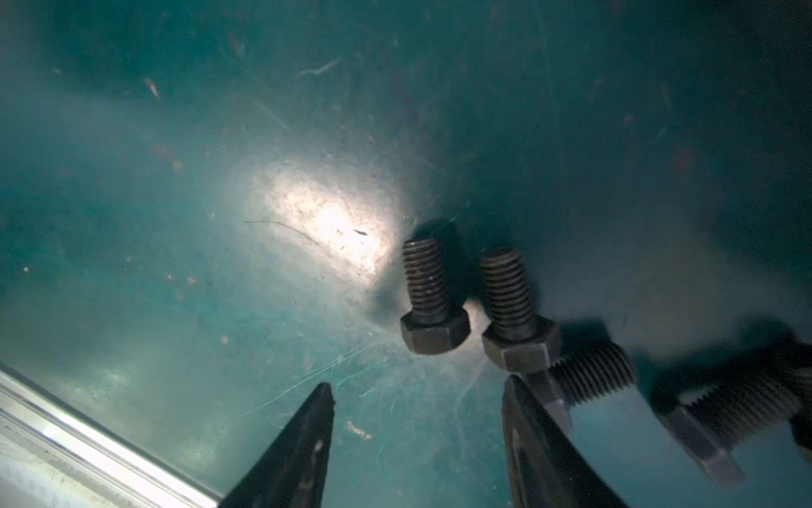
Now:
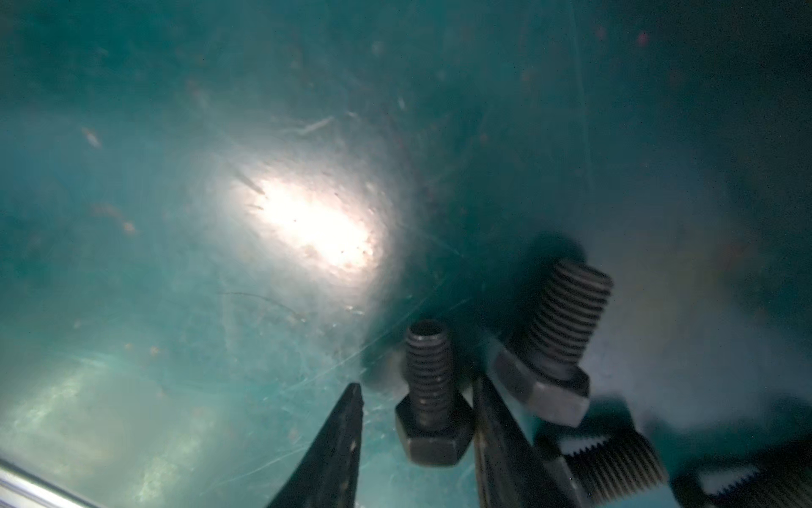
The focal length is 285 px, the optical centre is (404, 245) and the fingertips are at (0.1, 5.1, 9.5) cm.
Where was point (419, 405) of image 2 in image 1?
[416, 305]
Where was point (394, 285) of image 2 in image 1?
[392, 207]
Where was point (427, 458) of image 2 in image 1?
[426, 345]
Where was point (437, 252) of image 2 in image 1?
[427, 173]
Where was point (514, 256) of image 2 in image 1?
[493, 173]
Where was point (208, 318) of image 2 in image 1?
[235, 246]
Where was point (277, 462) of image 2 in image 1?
[292, 390]
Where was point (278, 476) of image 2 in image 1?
[293, 404]
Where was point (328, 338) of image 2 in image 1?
[337, 262]
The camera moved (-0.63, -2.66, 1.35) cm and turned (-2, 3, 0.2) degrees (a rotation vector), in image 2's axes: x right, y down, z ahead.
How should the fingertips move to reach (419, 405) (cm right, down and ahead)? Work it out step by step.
Match in image 1: (416, 305)
Lens distortion: small
Without the rotation = (416, 305) rotated by (2, -3, -0.2) degrees = (401, 295)
Disparity in y = 295 - 405 = -110 px
Pixels from centre = 295 - 245 = 50 px
Depth = (focal length * move down - pixels from centre * move ahead) / disparity = (285 * (-2.66) - 50 * 1.35) / (-110) = (-758.1 - 67.5) / (-110) = -825.6 / (-110) = 7.5 cm
Right of the camera ≈ 0.4 cm
Down from the camera ≈ 4.0 cm
From the fingertips = (right, down, depth) - fingertips = (0.4, 4.0, 7.5) - (0.1, 5.1, 9.5) = (0.3, -1.1, -2.0) cm
Between the fingers? no
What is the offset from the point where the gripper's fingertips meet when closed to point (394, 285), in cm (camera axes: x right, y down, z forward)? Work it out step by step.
Match in image 1: (392, 207)
Lens distortion: small
Without the rotation = (392, 207) rotated by (2, -3, -0.2) degrees = (377, 197)
Disparity in y = 197 - 285 = -88 px
Pixels from centre = 197 - 245 = -48 px
Depth = (focal length * move down - pixels from centre * move ahead) / disparity = (285 * (-2.66) - (-48) * 1.35) / (-88) = (-758.1 - (-64.8)) / (-88) = -693.3 / (-88) = 7.9 cm
Right of the camera = (x - centre x) * depth / focal length = (394 - 404) * 7.9 / 285 = -0.3 cm
Down from the camera = (y - centre y) * depth / focal length = (285 - 245) * 7.9 / 285 = 1.1 cm
From the fingertips = (right, down, depth) - fingertips = (-0.3, 1.1, 7.9) - (0.1, 5.1, 9.5) = (-0.4, -4.0, -1.6) cm
Between the fingers? no
